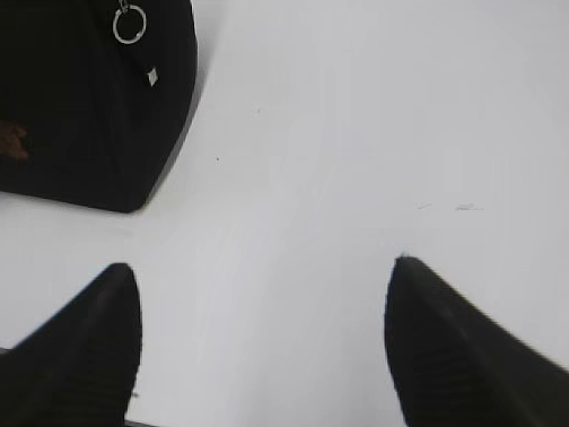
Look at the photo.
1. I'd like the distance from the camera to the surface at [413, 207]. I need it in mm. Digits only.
403
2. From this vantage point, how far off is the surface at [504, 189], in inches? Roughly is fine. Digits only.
16
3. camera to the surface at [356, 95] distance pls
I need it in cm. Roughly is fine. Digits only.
46
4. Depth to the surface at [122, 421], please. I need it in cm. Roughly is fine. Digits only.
11
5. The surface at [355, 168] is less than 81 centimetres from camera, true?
Yes
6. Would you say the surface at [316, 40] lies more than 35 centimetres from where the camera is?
Yes
